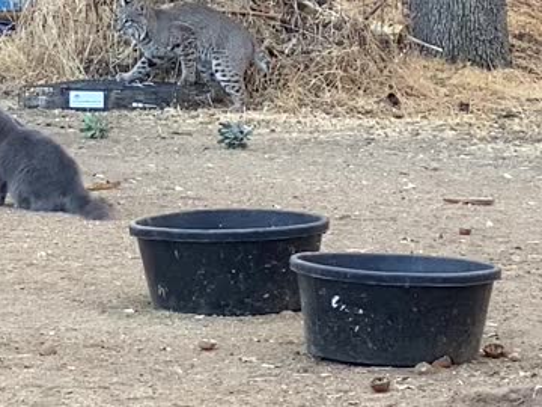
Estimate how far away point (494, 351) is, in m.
5.76
